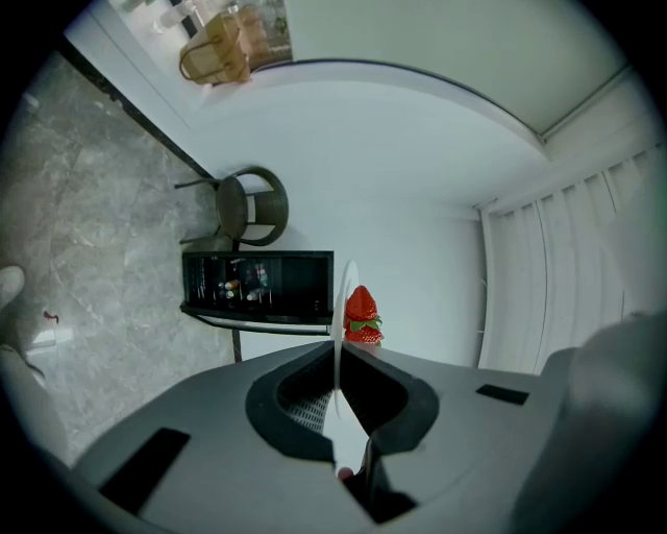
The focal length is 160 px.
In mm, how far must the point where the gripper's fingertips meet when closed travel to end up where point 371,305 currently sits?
46

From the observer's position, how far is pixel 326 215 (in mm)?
1398

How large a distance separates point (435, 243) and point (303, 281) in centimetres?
129.8

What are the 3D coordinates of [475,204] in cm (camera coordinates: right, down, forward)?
(152.0, -66.2, 128.5)

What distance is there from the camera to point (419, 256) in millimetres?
1401

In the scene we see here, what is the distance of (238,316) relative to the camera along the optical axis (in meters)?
0.80

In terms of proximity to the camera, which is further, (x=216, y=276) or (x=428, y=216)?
(x=428, y=216)

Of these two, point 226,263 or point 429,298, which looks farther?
point 429,298

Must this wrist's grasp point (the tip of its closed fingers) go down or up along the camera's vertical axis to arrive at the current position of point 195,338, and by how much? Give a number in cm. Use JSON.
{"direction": "down", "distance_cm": 51.3}

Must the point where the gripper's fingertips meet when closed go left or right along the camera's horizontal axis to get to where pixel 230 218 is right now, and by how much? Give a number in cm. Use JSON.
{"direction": "left", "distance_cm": 67.1}

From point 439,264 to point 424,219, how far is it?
1.542 ft

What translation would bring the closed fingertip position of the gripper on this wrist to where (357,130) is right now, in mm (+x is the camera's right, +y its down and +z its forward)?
(116, -762, 555)

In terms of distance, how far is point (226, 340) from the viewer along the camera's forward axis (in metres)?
1.31

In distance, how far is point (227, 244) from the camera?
1301mm

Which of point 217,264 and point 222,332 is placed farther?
point 222,332

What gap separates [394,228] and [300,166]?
0.97m

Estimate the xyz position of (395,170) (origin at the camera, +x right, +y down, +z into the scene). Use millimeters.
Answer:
(437, -685, 978)

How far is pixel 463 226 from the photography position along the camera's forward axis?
139.4 cm

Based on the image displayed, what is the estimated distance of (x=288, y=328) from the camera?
113.4 centimetres

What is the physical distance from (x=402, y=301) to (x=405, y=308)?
7.2cm

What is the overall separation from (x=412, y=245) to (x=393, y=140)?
95.3 cm

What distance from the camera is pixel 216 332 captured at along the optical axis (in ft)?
3.88

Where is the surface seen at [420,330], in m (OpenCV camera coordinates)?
(0.859, 0.637, 1.389)

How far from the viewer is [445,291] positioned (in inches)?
54.78

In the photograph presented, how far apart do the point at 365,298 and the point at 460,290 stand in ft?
5.94
